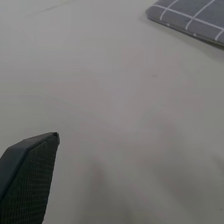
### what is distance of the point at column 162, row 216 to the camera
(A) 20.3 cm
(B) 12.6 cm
(B) 12.6 cm

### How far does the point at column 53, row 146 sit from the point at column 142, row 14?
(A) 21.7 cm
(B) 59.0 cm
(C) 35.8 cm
(A) 21.7 cm

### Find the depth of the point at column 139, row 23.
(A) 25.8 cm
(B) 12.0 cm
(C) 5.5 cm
(A) 25.8 cm

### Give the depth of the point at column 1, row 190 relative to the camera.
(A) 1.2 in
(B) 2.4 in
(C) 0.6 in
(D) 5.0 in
(B) 2.4 in

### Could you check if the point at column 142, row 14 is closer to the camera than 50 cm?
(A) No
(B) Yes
(B) Yes

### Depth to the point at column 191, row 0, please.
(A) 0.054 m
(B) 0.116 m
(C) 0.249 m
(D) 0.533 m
(C) 0.249 m

